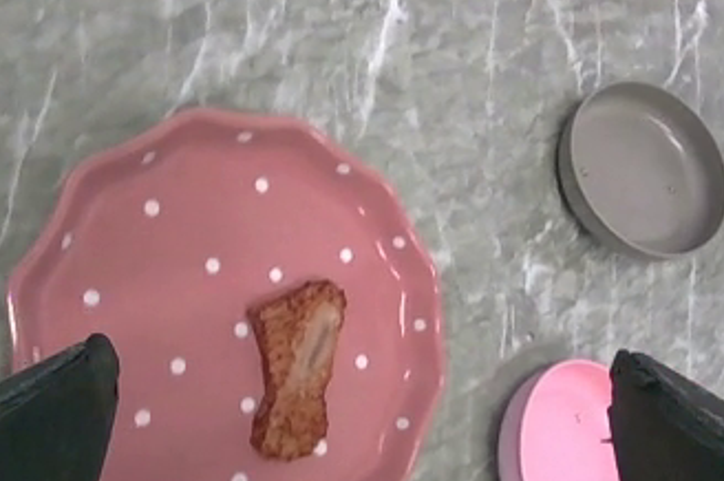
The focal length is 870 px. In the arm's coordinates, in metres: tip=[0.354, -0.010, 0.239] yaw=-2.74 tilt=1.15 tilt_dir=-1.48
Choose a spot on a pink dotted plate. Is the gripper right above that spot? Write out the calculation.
Pink dotted plate: at (224, 208)
Spot straight below the gripper: (58, 388)
Error right in the image: about 0.061 m
Error up in the image: about 0.079 m
Image right, in the arm's axes = (cos(yaw), sin(yaw)) = (cos(-2.74), sin(-2.74)) = (-0.920, -0.391)
Image up, in the arm's axes = (-sin(yaw), cos(yaw)) = (0.391, -0.920)
Move = error right * image right + error up * image up = 0.061 * (-0.920, -0.391) + 0.079 * (0.391, -0.920) = (-0.025, -0.097) m
Target = tip + move = (0.354, -0.010) + (-0.025, -0.097) = (0.329, -0.107) m
Length of the move = sqrt((-0.025)^2 + (-0.097)^2) = 0.100 m
Lined up (within 0.02 m)? 0.100 >= 0.02, so no
